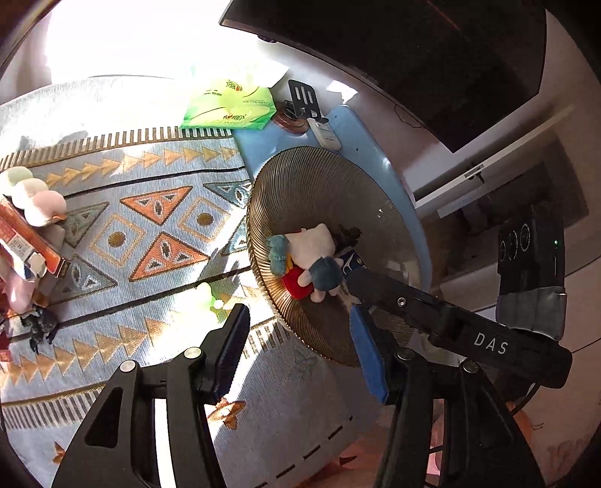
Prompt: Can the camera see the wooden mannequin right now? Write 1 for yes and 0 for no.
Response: 0

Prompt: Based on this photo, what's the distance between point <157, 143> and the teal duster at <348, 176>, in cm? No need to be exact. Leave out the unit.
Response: not visible

